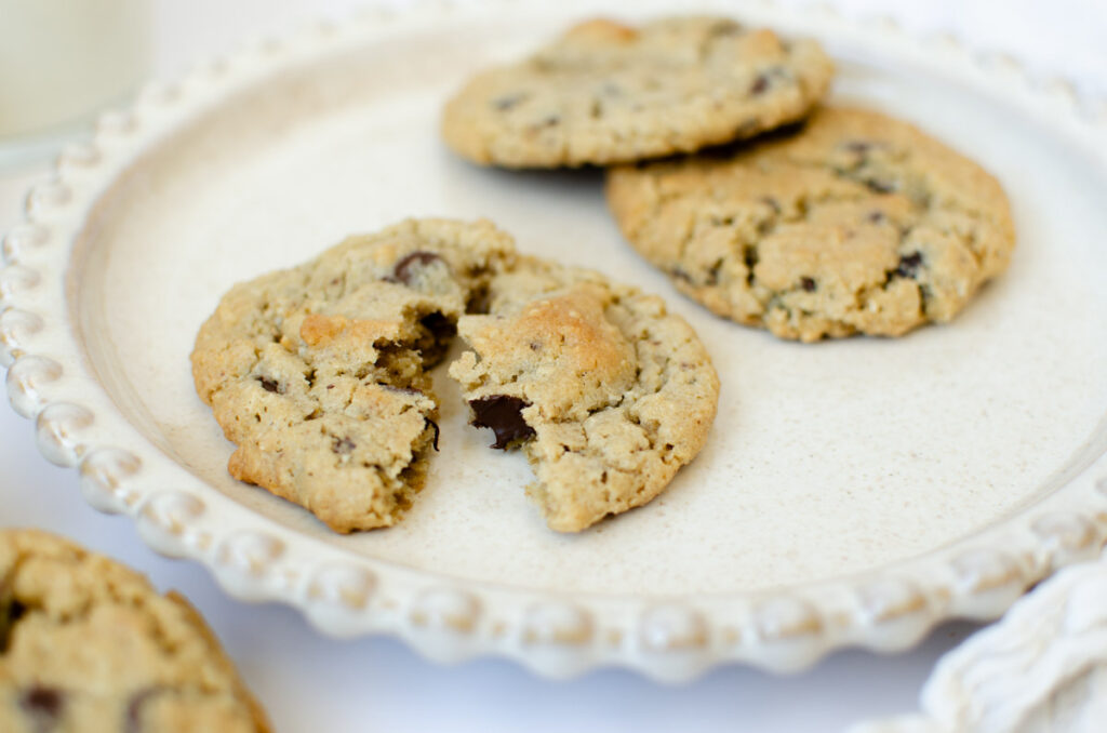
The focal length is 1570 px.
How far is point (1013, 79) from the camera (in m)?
0.326
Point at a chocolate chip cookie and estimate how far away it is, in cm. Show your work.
Pixel: (378, 354)
Endpoints: (192, 362), (716, 388)
Apparent span = √((716 − 192)² + (388 − 362)²) = 525 px
Real span ≈ 8.3 cm
Distance = focal length × real span ÷ apparent span = 1570 × 8.3 ÷ 525 = 24.8 cm
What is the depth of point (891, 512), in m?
0.242
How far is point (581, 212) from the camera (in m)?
0.307
